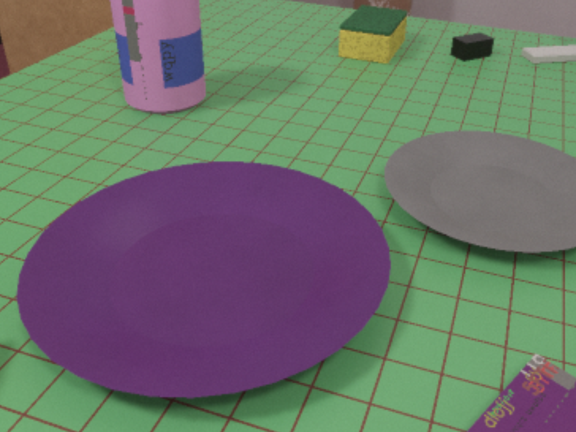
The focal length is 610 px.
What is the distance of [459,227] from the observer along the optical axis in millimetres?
430

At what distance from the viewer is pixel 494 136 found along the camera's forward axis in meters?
0.532

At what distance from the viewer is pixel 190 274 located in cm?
40.1

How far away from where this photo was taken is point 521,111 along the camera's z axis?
613mm

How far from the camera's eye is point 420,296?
38.7cm

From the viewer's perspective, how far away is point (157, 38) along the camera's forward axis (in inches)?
21.77

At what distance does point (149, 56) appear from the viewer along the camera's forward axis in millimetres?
562

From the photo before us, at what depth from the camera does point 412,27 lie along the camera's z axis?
33.04 inches

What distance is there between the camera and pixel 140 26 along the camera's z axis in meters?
0.547

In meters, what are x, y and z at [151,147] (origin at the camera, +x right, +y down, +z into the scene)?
(-0.120, -0.061, 0.547)
